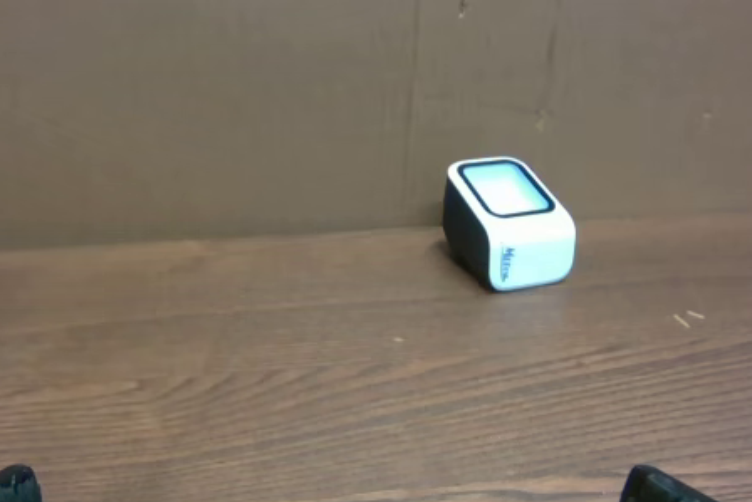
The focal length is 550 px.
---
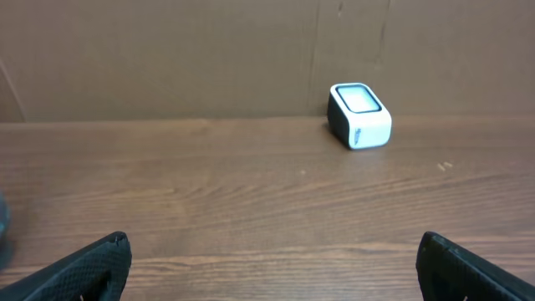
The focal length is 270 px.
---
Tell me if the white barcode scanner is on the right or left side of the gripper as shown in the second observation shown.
Right
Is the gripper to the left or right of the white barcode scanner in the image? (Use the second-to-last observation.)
Left
